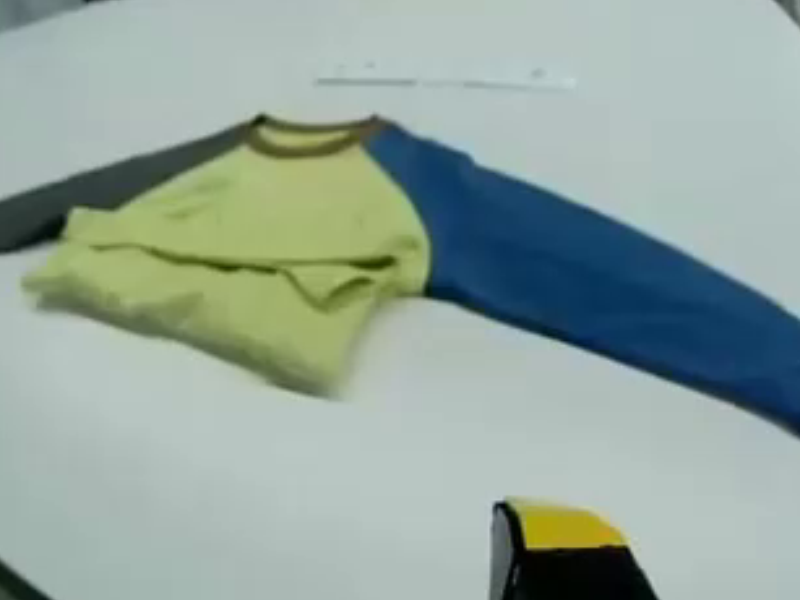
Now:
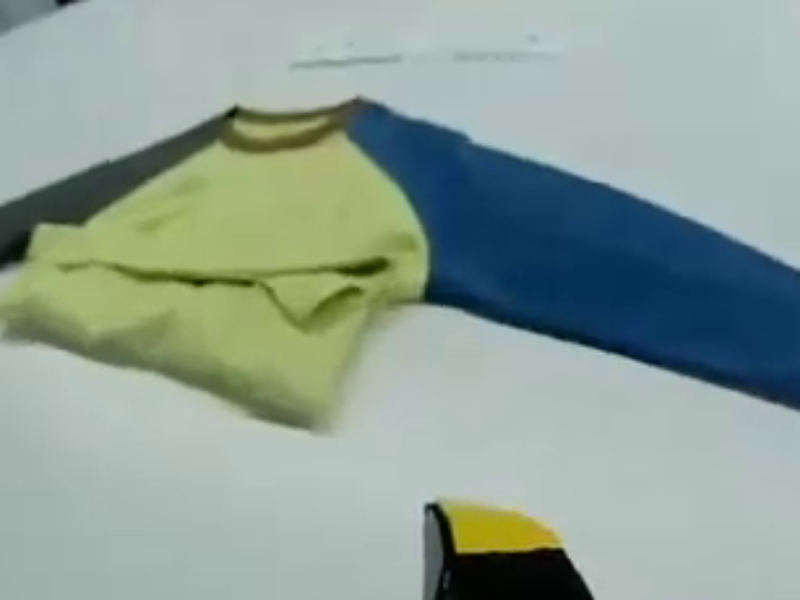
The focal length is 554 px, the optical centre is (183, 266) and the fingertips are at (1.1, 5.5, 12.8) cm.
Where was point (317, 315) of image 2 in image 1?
[332, 298]
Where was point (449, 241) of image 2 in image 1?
[449, 246]
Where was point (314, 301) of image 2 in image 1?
[330, 287]
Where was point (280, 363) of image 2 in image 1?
[296, 339]
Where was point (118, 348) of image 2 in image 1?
[148, 320]
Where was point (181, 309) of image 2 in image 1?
[207, 291]
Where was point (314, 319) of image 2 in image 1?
[330, 301]
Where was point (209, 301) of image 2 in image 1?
[235, 284]
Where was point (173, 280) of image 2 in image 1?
[203, 264]
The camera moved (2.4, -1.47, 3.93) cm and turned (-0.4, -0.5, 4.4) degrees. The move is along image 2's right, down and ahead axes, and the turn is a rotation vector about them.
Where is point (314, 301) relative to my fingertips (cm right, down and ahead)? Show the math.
Match in image 1: (330, 287)
Lens distortion: small
With the camera's turn undone = (330, 287) rotated by (0.4, 0.5, -4.4) degrees = (336, 272)
Shift in y = 272 - 301 = -29 px
Pixels from centre = 272 - 266 = 6 px
Depth = (focal length * move down - pixels from centre * move ahead) / shift = (554 * (-1.47) - 6 * 3.93) / (-29) = (-814.38 - 23.58) / (-29) = -837.96 / (-29) = 28.9 cm
Right of the camera = (x - centre x) * depth / focal length = (314 - 183) * 28.9 / 554 = 6.8 cm
Down from the camera = (y - centre y) * depth / focal length = (301 - 266) * 28.9 / 554 = 1.8 cm
From the fingertips = (right, down, depth) - fingertips = (6.8, 1.8, 28.9) - (1.1, 5.5, 12.8) = (5.7, -3.7, 16.1) cm
Between the fingers? no
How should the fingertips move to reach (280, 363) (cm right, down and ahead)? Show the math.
Match in image 1: (296, 339)
Lens distortion: small
With the camera's turn undone = (296, 339) rotated by (0.4, 0.5, -4.4) degrees = (306, 326)
Shift in y = 326 - 363 = -37 px
Pixels from centre = 326 - 266 = 60 px
Depth = (focal length * move down - pixels from centre * move ahead) / shift = (554 * (-1.47) - 60 * 3.93) / (-37) = (-814.38 - 235.8) / (-37) = -1050.18 / (-37) = 28.4 cm
Right of the camera ~ 5.1 cm
Down from the camera ~ 5.1 cm
From the fingertips = (right, down, depth) - fingertips = (5.1, 5.1, 28.4) - (1.1, 5.5, 12.8) = (4.0, -0.4, 15.6) cm
Between the fingers? no
